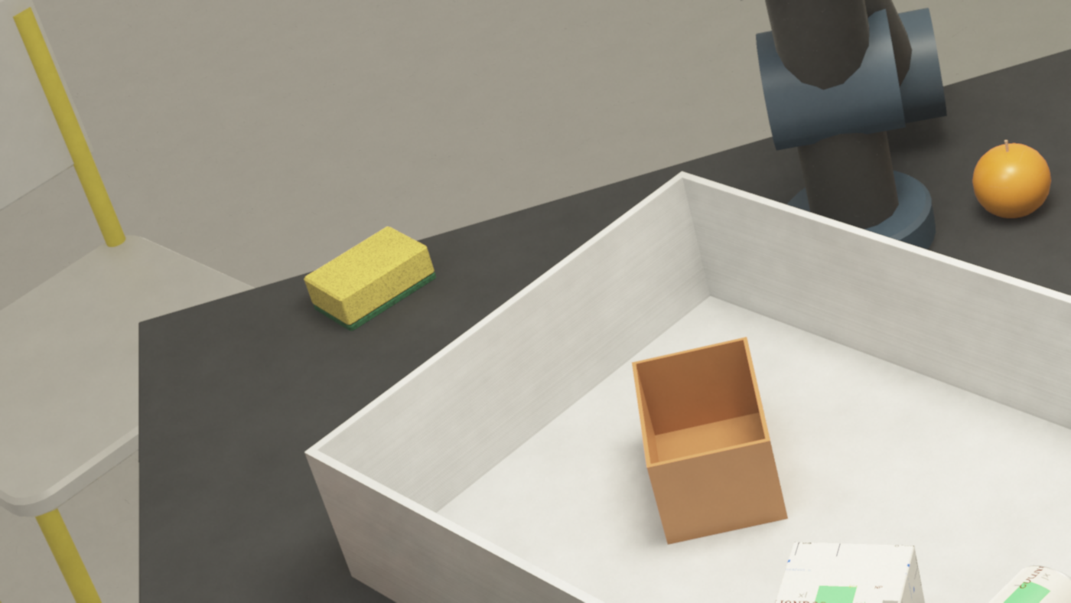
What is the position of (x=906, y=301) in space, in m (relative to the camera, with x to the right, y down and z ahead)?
(0.274, 0.000, 1.603)

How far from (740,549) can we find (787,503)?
0.179 feet

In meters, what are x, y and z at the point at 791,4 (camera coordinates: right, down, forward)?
(0.190, -0.220, 1.608)

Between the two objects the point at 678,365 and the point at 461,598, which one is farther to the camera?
the point at 678,365

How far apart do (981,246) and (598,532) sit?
1.385 ft

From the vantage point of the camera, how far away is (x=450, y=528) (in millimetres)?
1434

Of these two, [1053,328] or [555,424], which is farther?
[555,424]

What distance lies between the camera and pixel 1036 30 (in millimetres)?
3777

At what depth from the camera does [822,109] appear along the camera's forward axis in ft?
5.525

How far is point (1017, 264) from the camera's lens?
1.729 m

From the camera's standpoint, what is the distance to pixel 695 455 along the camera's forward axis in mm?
1507

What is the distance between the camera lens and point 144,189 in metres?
4.087

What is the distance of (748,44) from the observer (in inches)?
156.90

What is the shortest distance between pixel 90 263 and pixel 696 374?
1.518m

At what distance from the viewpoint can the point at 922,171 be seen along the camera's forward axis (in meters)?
1.872

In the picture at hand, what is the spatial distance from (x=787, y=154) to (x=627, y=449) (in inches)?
16.38

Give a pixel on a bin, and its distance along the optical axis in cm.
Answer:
(701, 420), 164.5 cm

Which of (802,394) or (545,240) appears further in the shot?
(545,240)
